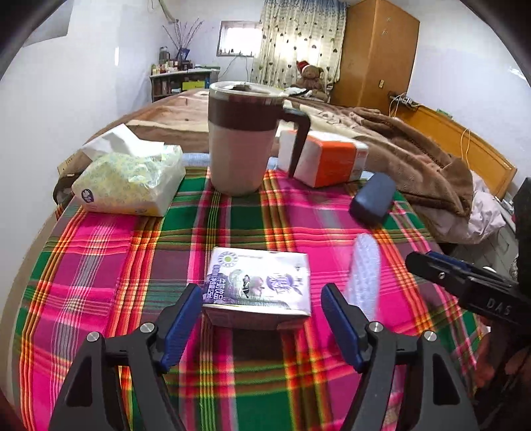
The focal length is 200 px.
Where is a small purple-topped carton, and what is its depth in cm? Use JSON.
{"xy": [251, 289], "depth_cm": 12.5}
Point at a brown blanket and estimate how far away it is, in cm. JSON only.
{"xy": [432, 178], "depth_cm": 52.2}
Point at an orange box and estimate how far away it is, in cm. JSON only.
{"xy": [331, 159], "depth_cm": 25.7}
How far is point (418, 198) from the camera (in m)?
0.53
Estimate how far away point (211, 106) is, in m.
0.18
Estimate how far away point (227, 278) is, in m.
0.13
